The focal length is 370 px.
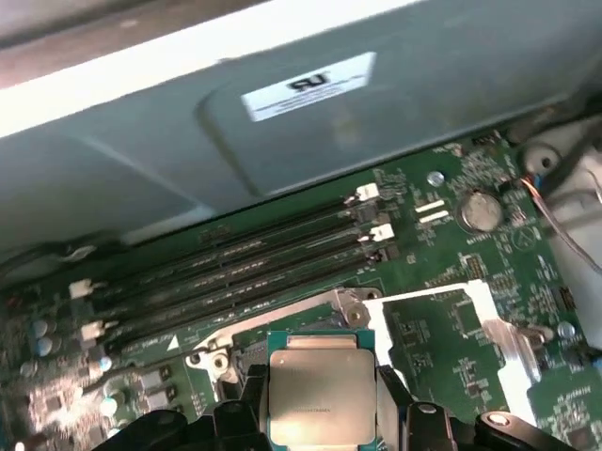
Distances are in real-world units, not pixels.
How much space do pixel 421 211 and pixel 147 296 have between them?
0.147 m

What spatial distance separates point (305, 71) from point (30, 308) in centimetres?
19.2

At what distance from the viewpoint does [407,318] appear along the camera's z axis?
18.8cm

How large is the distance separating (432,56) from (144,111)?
0.069 m

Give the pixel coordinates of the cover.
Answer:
[489, 318]

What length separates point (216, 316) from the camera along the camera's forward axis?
0.187 metres

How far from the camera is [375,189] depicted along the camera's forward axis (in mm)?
176

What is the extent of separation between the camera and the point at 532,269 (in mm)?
190

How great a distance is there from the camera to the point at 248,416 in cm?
10.6

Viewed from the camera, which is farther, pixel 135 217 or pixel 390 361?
pixel 390 361

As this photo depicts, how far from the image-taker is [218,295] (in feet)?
0.611

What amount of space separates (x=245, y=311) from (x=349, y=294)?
0.053m

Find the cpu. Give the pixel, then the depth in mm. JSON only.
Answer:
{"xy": [323, 395], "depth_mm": 144}

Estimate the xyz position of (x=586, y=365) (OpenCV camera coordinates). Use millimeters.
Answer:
(144, 69, 186)

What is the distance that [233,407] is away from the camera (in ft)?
0.364

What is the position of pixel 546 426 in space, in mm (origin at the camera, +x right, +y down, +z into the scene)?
(122, 98, 183)

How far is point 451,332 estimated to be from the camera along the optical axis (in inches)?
7.36

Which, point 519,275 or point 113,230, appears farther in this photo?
point 519,275

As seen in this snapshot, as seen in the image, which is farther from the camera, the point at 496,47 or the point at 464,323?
the point at 464,323
